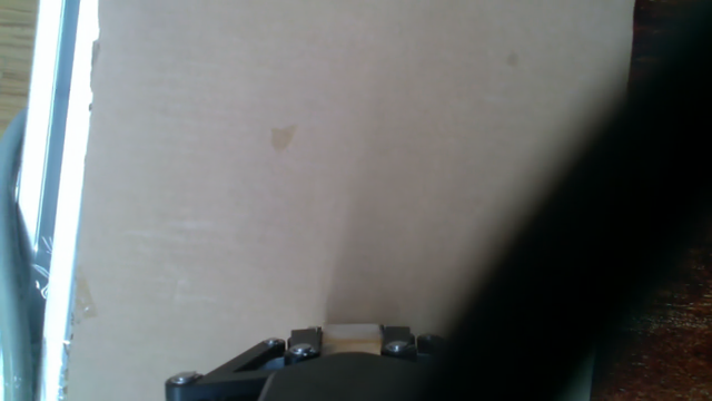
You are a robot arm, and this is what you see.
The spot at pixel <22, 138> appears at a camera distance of 27.7 cm.
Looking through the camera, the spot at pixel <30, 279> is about 27.6 cm away.
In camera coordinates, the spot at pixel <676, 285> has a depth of 28.3 cm.
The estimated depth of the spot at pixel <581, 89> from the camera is 27.9 cm.
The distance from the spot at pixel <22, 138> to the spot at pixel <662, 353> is 37.5 cm.
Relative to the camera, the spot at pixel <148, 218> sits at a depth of 27.5 cm.
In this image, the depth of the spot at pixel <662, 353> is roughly 28.3 cm.
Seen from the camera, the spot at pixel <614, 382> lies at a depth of 28.3 cm.
